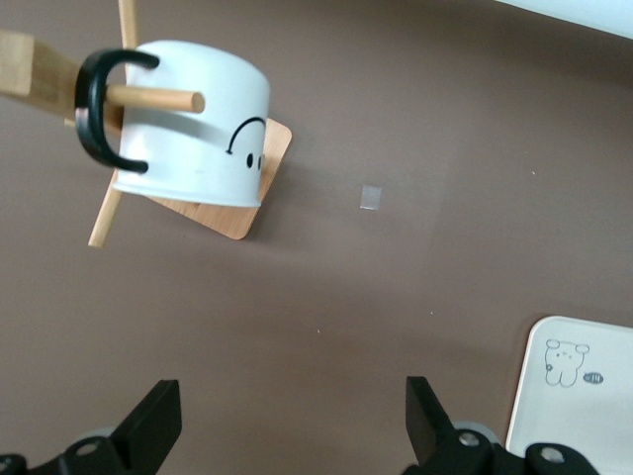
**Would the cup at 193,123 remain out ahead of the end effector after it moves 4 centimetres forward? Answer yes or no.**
yes

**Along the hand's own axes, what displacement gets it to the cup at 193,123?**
left by 6.1 centimetres, up by 12.4 centimetres, forward by 6.1 centimetres

